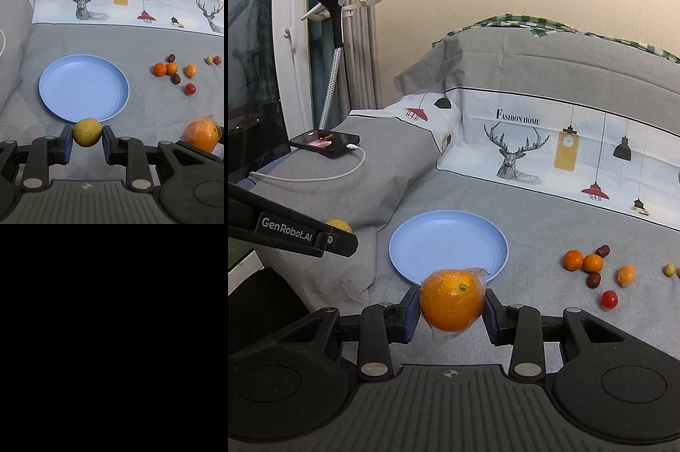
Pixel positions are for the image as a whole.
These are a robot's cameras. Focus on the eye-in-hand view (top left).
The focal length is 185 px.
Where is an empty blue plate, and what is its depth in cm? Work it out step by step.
Pixel: (84, 86)
Edge pixels: (39, 90), (128, 86)
Span in the image = √((128 − 39)² + (90 − 86)²) = 89 px
True span ≈ 19.6 cm
Distance = focal length × true span / span in the image = 185 × 19.6 / 89 = 40.7 cm
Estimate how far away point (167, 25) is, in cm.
65.0
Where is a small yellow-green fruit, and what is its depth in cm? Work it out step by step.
Pixel: (87, 132)
Edge pixels: (87, 118), (87, 147)
Span in the image = 147 − 118 = 29 px
True span ≈ 2.3 cm
Distance = focal length × true span / span in the image = 185 × 2.3 / 29 = 14.7 cm
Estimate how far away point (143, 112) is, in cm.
39.0
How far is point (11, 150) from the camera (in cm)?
8.3
